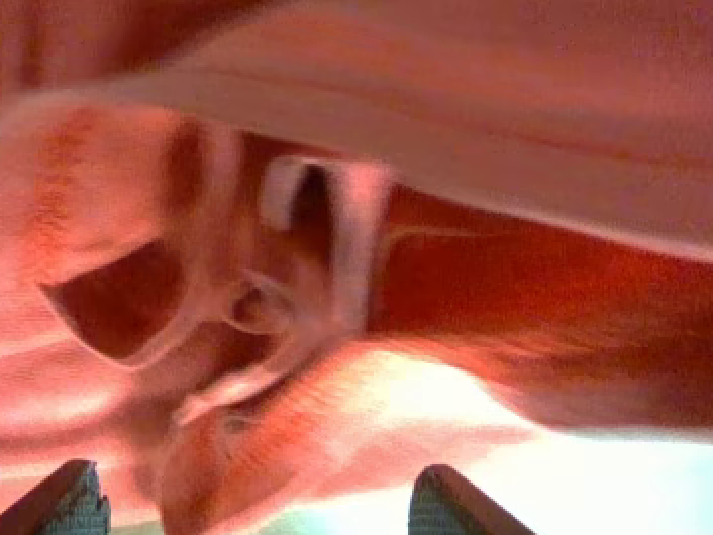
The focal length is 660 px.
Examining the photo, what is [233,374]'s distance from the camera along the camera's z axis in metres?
0.16

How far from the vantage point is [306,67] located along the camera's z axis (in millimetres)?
125

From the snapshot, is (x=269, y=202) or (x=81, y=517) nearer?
(x=81, y=517)

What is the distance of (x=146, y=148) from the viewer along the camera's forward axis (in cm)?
13.1

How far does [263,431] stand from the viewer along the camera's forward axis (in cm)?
16.2

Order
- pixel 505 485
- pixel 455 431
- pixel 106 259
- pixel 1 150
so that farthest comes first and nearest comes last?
pixel 505 485 → pixel 455 431 → pixel 106 259 → pixel 1 150

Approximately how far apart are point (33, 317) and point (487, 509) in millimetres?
112

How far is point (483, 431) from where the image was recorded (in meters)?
0.21

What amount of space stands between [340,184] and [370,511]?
132mm

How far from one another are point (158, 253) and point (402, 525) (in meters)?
0.14

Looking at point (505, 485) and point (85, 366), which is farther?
point (505, 485)

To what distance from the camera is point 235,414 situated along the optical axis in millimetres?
165

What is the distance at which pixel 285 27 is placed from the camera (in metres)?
0.12

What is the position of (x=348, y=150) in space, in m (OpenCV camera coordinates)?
(-0.002, -0.023, 0.129)

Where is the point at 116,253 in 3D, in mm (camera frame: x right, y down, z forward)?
(-54, -3, 141)

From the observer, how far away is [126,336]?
0.484 feet

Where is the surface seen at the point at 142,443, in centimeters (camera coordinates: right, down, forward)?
(-5.8, 4.8, 17.2)

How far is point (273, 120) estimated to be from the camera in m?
0.12

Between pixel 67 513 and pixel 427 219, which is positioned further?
pixel 427 219

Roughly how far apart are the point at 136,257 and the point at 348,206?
50 millimetres

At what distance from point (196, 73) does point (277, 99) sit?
0.02m

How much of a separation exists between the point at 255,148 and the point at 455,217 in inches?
1.88

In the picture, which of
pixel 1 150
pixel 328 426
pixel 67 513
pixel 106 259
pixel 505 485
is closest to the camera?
pixel 67 513
